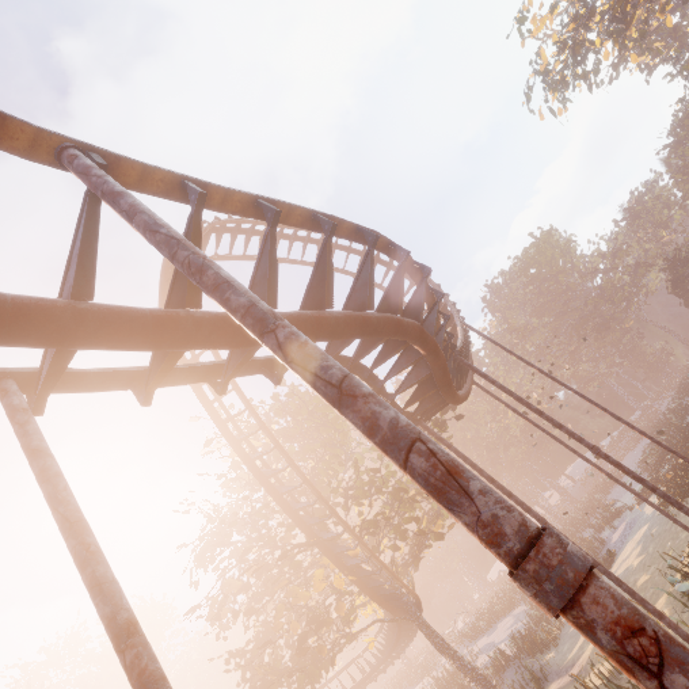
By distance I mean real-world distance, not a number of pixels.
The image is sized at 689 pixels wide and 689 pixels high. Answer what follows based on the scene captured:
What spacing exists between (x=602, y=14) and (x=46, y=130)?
125 ft

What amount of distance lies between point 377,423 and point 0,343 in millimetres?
2674

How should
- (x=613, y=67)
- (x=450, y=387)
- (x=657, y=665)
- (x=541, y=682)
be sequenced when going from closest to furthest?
(x=657, y=665) → (x=450, y=387) → (x=541, y=682) → (x=613, y=67)

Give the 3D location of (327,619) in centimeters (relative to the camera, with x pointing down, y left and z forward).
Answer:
(1140, 70, 1864)

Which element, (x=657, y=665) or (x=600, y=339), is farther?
(x=600, y=339)

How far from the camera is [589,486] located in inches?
3009

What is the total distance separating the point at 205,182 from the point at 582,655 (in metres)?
26.1

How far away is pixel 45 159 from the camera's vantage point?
3214 millimetres

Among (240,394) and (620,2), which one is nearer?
(240,394)

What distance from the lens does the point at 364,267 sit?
234 inches

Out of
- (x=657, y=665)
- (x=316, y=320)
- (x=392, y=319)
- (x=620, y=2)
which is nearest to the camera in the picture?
(x=657, y=665)

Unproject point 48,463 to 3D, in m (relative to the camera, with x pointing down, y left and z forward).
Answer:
(0.88, 2.22, 3.31)

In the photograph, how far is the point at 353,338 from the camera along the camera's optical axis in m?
5.57

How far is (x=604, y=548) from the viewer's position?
33.1 m

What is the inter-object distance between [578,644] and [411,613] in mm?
8751

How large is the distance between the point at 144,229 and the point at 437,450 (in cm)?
207

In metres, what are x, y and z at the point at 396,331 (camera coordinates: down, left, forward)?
(-0.20, -0.76, 6.26)

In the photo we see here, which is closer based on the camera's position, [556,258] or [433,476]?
[433,476]

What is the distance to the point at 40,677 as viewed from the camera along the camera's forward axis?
209 feet

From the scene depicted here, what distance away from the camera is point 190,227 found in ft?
12.5

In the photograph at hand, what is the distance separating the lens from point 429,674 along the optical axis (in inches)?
1614

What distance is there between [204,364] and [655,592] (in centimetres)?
2169

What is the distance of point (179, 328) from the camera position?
11.8 ft
